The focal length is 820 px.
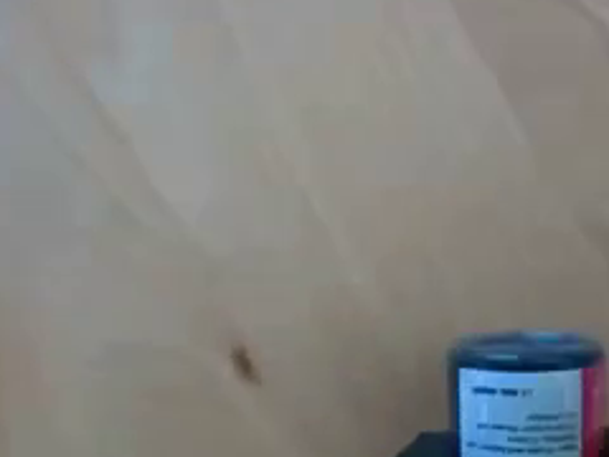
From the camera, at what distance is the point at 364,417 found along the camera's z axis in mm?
114

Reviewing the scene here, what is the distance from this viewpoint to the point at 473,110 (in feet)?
0.370

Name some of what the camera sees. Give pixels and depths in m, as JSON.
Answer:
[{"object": "small food coloring bottle", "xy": [526, 450], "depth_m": 0.086}]

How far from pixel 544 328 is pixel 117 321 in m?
0.061

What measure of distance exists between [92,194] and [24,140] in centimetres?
1.3

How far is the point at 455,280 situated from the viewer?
0.112 metres

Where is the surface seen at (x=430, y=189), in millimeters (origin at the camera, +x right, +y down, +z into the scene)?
(18, -5, 114)

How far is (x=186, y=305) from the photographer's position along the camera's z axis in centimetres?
12.0

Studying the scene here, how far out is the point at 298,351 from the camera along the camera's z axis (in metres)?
0.116

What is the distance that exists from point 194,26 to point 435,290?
0.163 ft

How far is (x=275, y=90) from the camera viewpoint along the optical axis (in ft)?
0.389

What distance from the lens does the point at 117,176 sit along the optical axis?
0.403ft

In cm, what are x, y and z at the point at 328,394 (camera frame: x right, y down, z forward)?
(0.4, 2.3, 11.5)

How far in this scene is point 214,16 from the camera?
0.121 metres

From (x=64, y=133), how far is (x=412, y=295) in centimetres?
5.5
